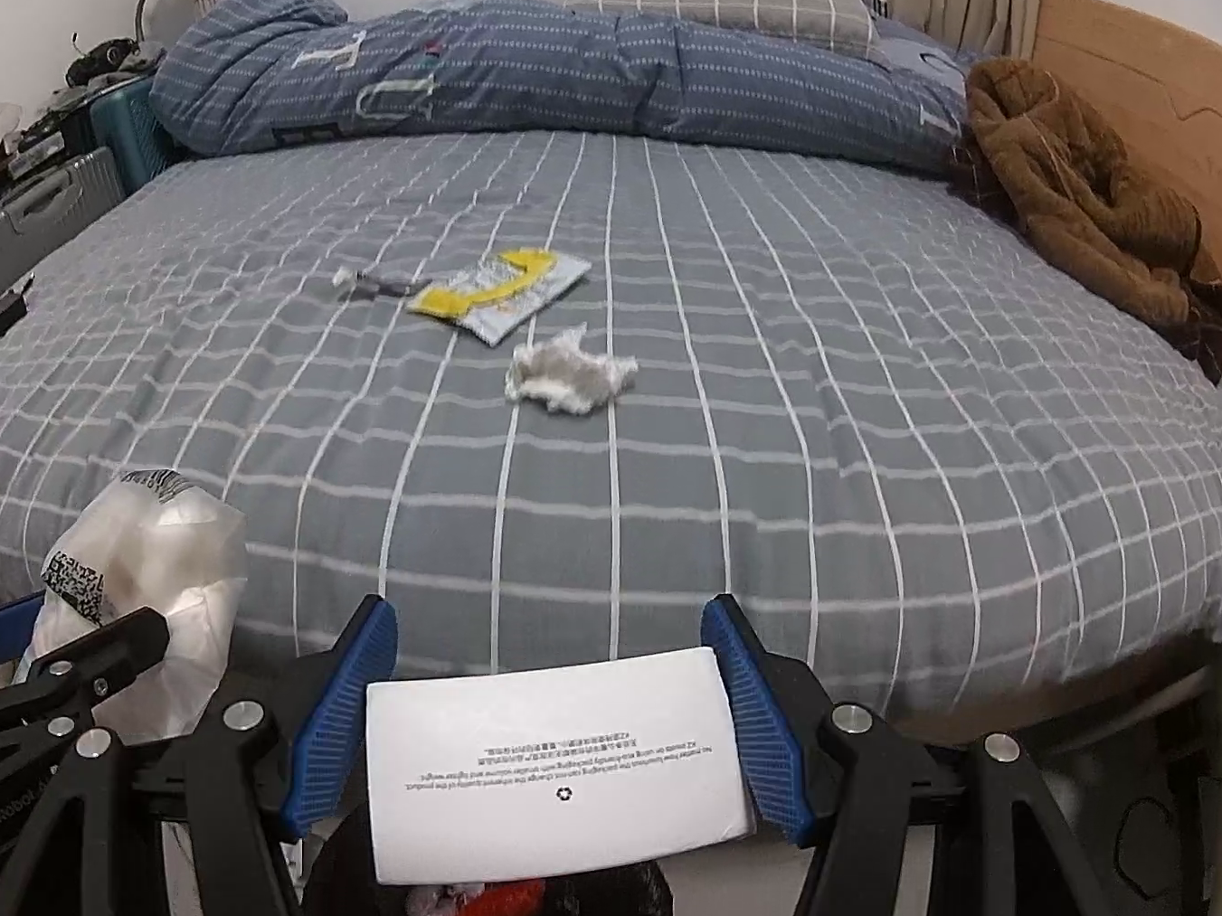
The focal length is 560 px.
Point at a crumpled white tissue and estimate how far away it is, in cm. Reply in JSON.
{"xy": [568, 372], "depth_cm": 27.1}
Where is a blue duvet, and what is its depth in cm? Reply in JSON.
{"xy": [541, 78], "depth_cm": 72.1}
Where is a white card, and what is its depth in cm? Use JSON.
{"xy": [554, 769], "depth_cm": 8.4}
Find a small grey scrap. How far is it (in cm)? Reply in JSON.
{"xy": [378, 281], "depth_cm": 39.5}
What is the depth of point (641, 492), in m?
0.242
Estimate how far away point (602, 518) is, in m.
0.235
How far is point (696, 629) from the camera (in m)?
0.218
